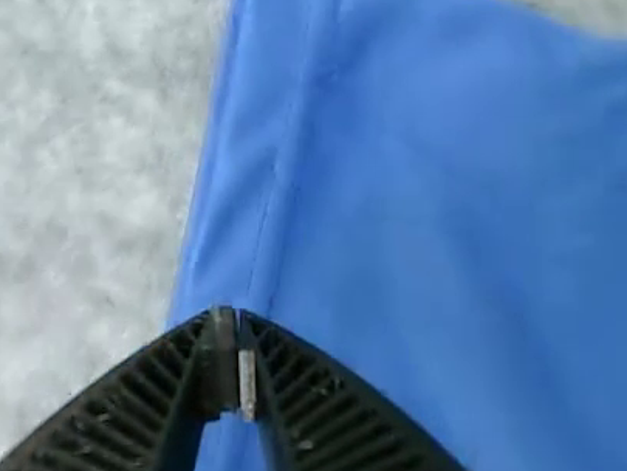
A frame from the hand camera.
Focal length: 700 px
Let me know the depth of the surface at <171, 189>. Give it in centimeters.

14.2 cm.

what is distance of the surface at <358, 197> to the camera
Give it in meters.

0.137 m.

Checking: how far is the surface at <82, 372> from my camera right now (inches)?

5.8 in.

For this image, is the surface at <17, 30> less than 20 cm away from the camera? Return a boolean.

True

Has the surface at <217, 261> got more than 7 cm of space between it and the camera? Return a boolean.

True

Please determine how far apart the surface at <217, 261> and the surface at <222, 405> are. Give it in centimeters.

3.0 cm.

